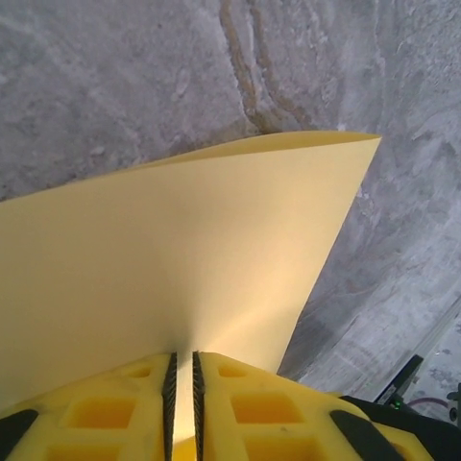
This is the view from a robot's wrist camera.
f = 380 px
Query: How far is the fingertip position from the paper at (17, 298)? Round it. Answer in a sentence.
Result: Distance is 5 cm.
